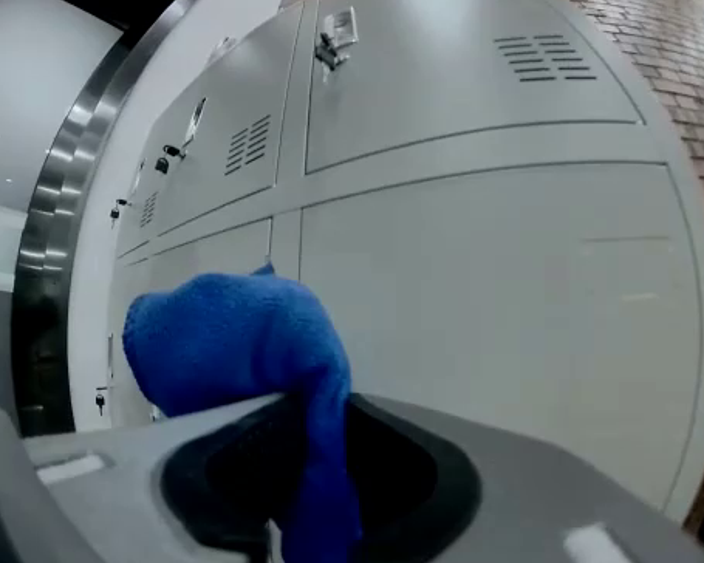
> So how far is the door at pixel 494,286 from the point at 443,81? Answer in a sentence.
The distance from the door at pixel 494,286 to the point at 443,81 is 6.2 in.
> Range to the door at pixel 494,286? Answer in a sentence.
In this image, the depth of the door at pixel 494,286 is roughly 4.6 in.
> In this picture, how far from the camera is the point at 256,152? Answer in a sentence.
Judging by eye, the point at 256,152 is 8.4 in from the camera.
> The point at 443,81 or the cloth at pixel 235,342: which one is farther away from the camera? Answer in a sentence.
Measured from the camera, the farther of the point at 443,81 and the cloth at pixel 235,342 is the point at 443,81.
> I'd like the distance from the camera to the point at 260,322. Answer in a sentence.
The picture puts the point at 260,322 at a depth of 2.8 in.
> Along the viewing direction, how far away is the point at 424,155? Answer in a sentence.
The camera sees the point at 424,155 at a depth of 5.6 in.
